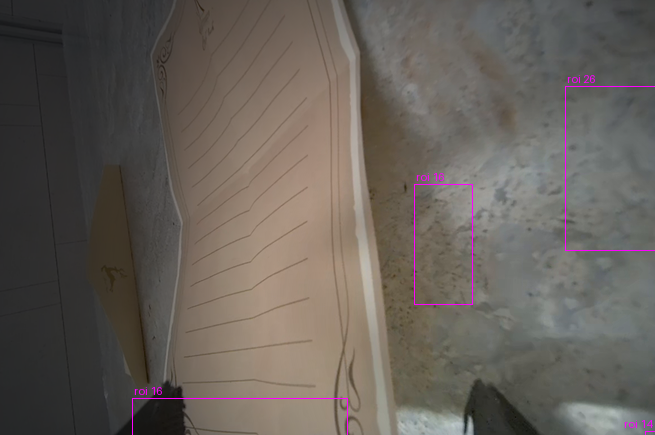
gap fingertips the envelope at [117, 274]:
36.7 centimetres.
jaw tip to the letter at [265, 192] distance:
9.7 centimetres.
